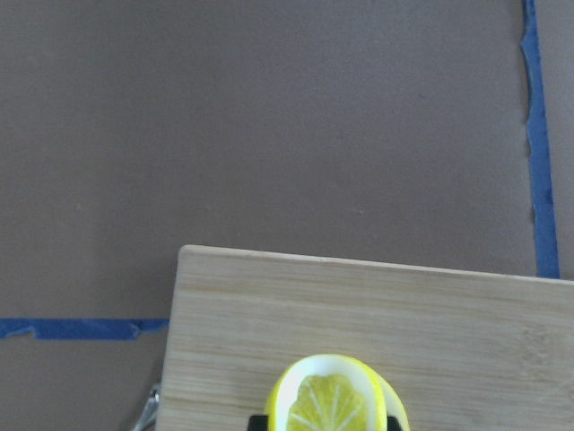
Depth of pixel [186, 321] from the viewer? Answer: About 17.3 cm
Looking at this photo, what's the depth of pixel [6, 210]? Answer: About 21.1 cm
Identify the one closer to the camera: pixel [354, 116] or pixel [278, 391]. Answer: Pixel [278, 391]
